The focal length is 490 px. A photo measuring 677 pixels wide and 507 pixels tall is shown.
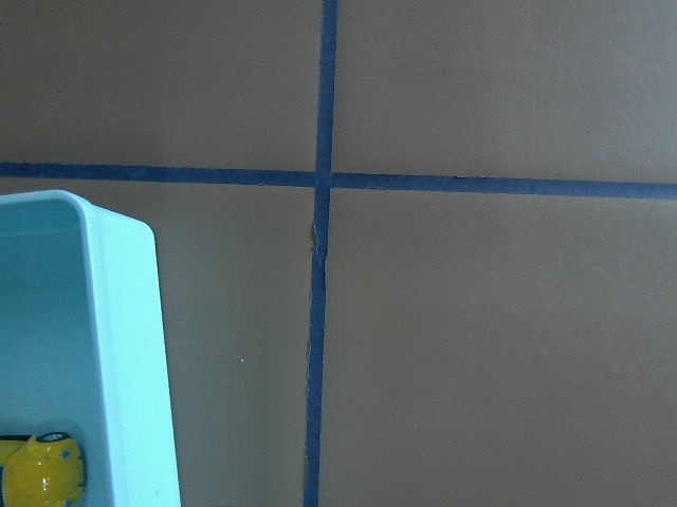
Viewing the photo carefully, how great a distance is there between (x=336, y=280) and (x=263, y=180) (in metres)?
0.082

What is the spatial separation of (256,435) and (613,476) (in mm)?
241

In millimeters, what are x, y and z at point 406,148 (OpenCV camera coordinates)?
(44, -68, 322)

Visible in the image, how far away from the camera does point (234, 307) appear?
0.324 metres

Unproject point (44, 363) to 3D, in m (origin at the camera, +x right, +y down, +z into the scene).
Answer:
(-0.195, 0.074, 0.323)

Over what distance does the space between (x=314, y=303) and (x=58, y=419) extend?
18.7 centimetres

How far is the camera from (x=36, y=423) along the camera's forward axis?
0.325m

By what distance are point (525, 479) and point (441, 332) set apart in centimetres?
11.4

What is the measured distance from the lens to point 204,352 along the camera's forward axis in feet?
1.067

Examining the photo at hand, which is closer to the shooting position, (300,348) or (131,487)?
(131,487)

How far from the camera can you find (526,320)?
0.325 m

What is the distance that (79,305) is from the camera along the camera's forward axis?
0.322m

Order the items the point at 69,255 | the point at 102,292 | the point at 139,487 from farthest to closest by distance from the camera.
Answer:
the point at 69,255
the point at 139,487
the point at 102,292

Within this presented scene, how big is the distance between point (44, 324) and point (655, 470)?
0.418 metres

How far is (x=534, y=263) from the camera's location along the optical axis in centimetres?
32.4

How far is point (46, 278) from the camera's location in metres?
0.320

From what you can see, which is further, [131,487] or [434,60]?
[434,60]

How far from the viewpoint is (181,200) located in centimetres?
32.3

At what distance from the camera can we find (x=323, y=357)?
32.5cm

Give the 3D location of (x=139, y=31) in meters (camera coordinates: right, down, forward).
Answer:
(-0.132, -0.145, 0.320)

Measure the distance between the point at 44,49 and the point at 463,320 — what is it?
1.080 ft

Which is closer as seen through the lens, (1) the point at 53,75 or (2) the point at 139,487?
(2) the point at 139,487

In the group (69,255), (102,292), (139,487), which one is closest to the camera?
(102,292)
